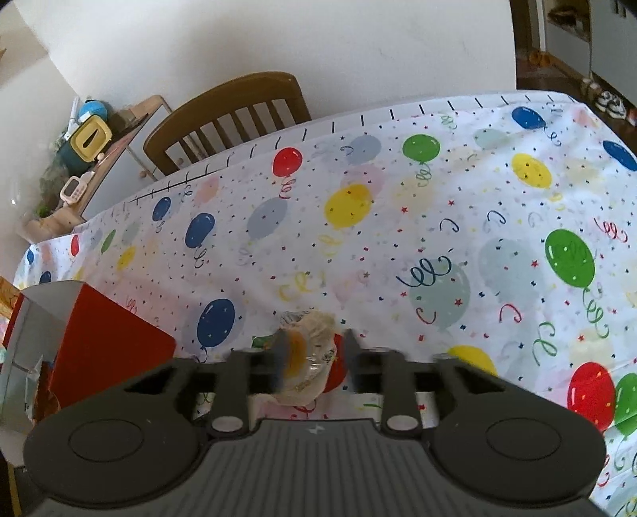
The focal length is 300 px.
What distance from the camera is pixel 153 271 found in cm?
31.6

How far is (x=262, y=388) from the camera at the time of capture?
0.290ft

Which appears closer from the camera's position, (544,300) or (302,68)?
(544,300)

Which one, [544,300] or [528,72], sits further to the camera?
[528,72]

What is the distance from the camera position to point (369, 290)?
20.7 centimetres

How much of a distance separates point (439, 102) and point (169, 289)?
37.7cm

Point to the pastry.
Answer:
(309,362)

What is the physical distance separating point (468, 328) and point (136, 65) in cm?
118.9

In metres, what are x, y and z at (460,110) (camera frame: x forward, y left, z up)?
(0.278, -0.166, 0.178)

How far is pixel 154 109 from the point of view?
833 mm

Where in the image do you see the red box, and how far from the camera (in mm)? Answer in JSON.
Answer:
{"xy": [108, 341], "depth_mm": 177}

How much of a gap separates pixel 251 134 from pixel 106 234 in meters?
0.437

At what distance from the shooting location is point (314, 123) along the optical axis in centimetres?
36.3

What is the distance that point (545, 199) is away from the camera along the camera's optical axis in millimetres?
187

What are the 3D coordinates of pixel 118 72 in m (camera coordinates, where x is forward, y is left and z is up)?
(0.737, 0.722, 0.711)

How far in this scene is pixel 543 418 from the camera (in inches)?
1.84

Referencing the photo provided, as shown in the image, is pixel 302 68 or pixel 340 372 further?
pixel 302 68

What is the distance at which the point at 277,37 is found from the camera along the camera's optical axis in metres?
0.718
